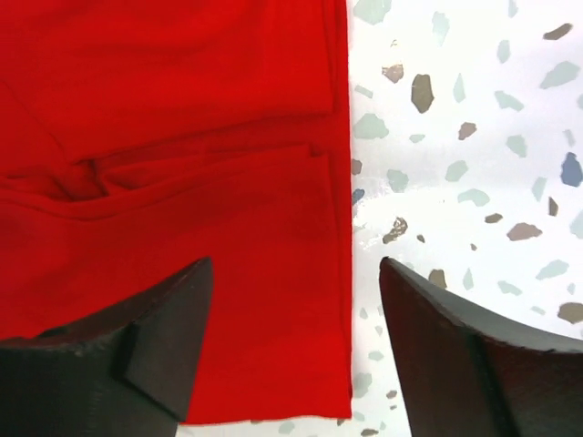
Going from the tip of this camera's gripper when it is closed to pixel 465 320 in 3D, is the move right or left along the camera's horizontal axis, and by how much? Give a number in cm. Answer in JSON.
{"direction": "right", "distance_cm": 4.0}

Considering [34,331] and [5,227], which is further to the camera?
[34,331]

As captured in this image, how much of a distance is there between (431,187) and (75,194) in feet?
0.682

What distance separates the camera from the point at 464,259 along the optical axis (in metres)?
0.228

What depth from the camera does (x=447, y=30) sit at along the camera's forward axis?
7.34 inches

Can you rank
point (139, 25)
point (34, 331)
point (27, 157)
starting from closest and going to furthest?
point (139, 25), point (27, 157), point (34, 331)

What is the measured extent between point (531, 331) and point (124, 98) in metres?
0.202

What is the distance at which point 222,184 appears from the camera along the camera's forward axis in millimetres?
204

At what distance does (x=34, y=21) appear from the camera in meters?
0.177

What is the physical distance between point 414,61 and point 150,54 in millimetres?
138

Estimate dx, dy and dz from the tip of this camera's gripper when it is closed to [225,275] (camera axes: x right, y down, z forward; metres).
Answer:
(-0.044, 0.014, 0.071)

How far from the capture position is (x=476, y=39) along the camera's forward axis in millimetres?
188

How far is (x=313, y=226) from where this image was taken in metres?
0.210

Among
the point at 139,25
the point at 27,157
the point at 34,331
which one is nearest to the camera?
the point at 139,25

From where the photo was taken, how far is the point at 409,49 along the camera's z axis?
0.621ft

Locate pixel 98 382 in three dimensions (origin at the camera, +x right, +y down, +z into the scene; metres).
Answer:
(-0.037, 0.029, 0.065)

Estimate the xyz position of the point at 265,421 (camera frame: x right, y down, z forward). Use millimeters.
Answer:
(-25, 150, 269)

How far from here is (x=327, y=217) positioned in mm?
207

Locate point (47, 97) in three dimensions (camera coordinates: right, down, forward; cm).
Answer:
(-13.4, -6.8, 18.9)

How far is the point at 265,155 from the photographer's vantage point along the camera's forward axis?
7.83 inches

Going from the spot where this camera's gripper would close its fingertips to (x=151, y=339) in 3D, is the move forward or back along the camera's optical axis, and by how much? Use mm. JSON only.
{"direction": "back", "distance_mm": 62}

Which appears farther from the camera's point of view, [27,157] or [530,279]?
[530,279]

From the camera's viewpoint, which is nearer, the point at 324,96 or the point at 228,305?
the point at 324,96

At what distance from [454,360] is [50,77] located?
0.731ft

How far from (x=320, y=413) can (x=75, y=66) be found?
0.257m

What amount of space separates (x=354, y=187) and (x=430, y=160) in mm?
46

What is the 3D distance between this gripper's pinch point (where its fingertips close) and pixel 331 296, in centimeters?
8.5
